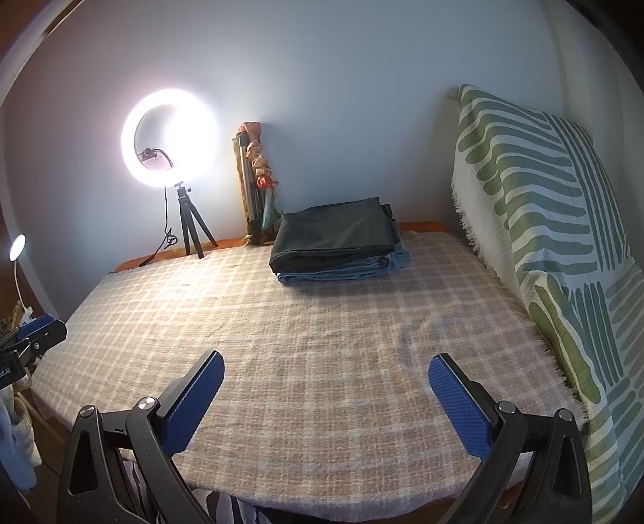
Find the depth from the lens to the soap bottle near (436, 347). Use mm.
soap bottle not found
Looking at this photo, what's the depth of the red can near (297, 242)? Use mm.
no red can in view
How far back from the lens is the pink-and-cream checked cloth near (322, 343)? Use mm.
343
